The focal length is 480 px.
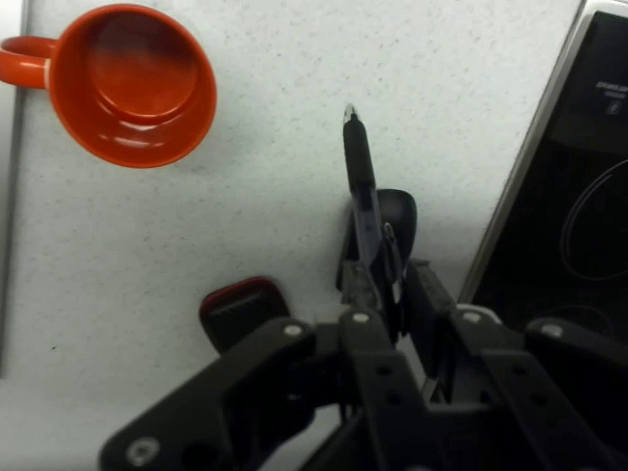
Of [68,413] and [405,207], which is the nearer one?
[405,207]

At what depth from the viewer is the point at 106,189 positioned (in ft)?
1.182

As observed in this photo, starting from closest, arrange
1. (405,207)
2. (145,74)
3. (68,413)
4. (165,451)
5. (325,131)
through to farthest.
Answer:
1. (165,451)
2. (145,74)
3. (325,131)
4. (405,207)
5. (68,413)

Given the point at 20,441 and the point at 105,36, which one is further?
the point at 20,441

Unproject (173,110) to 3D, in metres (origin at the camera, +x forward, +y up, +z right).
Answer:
(0.336, 0.088, -0.100)

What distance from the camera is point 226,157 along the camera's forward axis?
1.223 ft

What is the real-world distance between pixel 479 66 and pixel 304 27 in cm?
14.8

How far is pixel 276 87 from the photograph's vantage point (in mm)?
359

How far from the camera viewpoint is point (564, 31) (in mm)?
396

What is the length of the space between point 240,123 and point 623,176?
0.367 m

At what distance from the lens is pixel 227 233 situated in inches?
15.85

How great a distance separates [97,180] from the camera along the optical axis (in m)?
0.356

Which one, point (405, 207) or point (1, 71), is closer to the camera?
point (1, 71)

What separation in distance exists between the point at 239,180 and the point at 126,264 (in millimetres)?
117

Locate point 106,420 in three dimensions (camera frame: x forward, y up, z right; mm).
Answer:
(463, -181, -204)

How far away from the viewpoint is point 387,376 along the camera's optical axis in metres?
0.097

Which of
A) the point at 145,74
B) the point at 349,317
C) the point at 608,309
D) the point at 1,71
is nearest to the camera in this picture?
the point at 349,317

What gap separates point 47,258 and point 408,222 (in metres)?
0.297

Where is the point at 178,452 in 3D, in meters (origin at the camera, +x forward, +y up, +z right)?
(0.083, -0.038, -0.024)

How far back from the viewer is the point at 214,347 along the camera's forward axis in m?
0.423

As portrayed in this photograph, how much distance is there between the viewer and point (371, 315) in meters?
0.131

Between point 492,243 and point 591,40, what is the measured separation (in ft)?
0.620

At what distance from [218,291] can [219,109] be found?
0.156 metres
